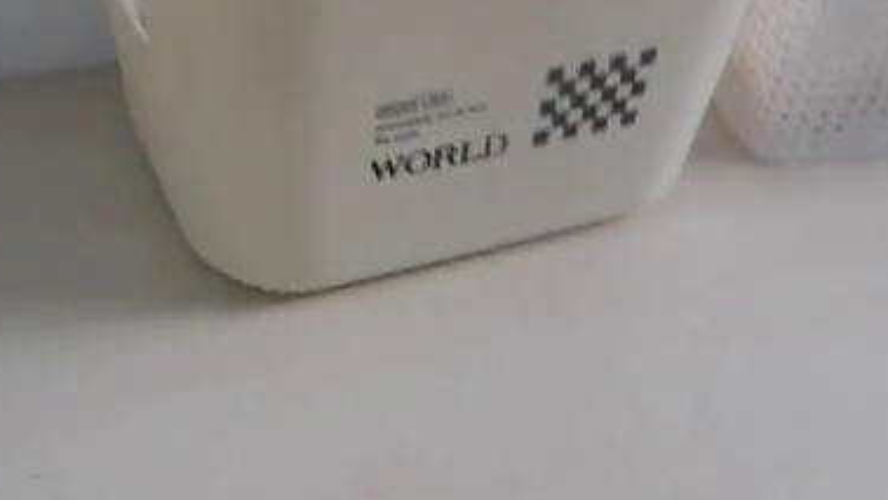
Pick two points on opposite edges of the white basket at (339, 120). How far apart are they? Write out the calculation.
Actual size ≈ 22.6 cm
Opposite edges: (128, 88), (712, 88)
Apparent size = 712 - 128 = 584 px
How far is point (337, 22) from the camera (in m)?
0.355
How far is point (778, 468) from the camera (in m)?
0.418
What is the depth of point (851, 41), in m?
0.462
